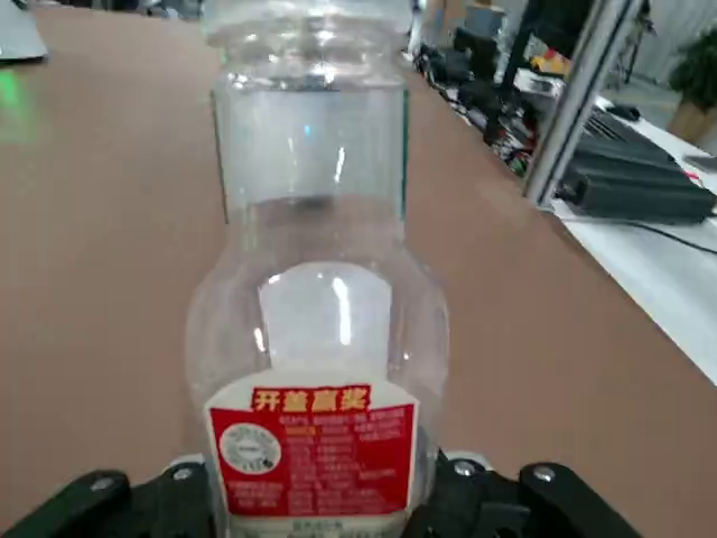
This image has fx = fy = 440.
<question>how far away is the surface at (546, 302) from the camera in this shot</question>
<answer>approx. 51.3 cm</answer>
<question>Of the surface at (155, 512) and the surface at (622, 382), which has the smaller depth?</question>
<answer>the surface at (155, 512)</answer>
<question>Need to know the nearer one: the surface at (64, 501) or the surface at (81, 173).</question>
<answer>the surface at (64, 501)</answer>
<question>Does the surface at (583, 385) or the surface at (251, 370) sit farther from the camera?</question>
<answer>the surface at (583, 385)</answer>
